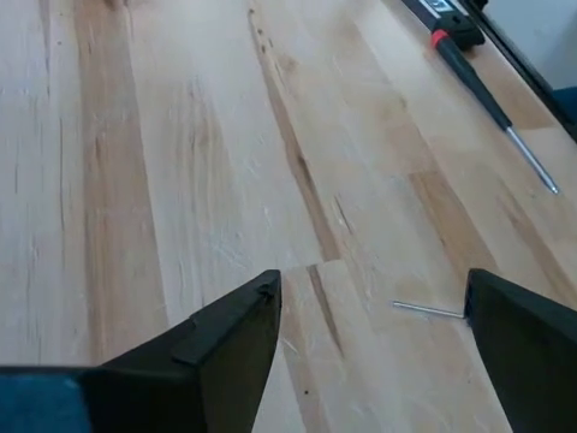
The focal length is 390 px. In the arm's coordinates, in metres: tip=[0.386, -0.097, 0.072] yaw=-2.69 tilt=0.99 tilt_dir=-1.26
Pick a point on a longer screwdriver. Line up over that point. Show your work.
Longer screwdriver: at (493, 102)
Going straight down, the gripper lands at: (329, 366)
Error right in the image ~ 0.123 m
Error up in the image ~ 0.206 m
Image right, in the arm's axes = (cos(yaw), sin(yaw)) = (cos(-2.69), sin(-2.69)) = (-0.900, -0.436)
Image up, in the arm's axes = (-sin(yaw), cos(yaw)) = (0.436, -0.900)
Move = error right * image right + error up * image up = 0.123 * (-0.900, -0.436) + 0.206 * (0.436, -0.900) = (-0.021, -0.239) m
Target = tip + move = (0.386, -0.097) + (-0.021, -0.239) = (0.365, -0.336) m
Length of the move = sqrt((-0.021)**2 + (-0.239)**2) = 0.240 m
Lined up already (within 0.02 m)? 0.240 >= 0.02, so no
